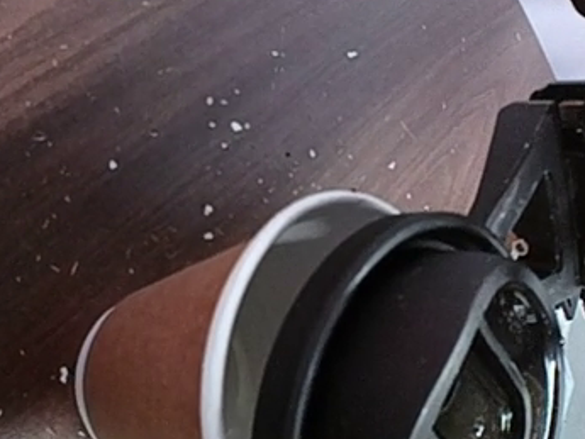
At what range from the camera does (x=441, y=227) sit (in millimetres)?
110

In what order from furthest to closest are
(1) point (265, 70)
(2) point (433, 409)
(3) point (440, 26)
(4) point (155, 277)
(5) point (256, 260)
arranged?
(3) point (440, 26)
(1) point (265, 70)
(4) point (155, 277)
(5) point (256, 260)
(2) point (433, 409)

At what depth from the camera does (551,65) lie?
23.31 inches

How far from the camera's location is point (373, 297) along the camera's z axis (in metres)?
0.098

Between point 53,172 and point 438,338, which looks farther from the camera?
point 53,172

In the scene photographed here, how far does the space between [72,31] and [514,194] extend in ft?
0.513

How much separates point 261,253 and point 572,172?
0.116 meters

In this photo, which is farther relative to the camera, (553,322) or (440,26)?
(440,26)

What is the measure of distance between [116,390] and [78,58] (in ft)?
0.384

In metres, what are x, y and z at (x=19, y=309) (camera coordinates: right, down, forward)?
(-0.081, 0.027, 0.155)

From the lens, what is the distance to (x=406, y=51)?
347mm

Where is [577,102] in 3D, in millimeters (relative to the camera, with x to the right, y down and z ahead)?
(92, -37, 166)

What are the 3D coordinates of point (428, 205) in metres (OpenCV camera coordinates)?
(0.078, -0.008, 0.323)

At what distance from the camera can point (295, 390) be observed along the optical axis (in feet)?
0.287

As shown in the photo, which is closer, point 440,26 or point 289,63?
point 289,63

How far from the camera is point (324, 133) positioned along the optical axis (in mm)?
272

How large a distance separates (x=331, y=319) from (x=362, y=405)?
1.5cm

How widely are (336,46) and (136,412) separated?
22.8cm

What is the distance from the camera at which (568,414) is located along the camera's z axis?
1.402 feet

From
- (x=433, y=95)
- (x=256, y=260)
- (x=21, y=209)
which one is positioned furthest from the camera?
(x=433, y=95)

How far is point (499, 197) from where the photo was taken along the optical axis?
146 millimetres

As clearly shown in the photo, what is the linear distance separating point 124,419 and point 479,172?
1.037 ft

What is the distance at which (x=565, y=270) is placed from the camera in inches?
6.78
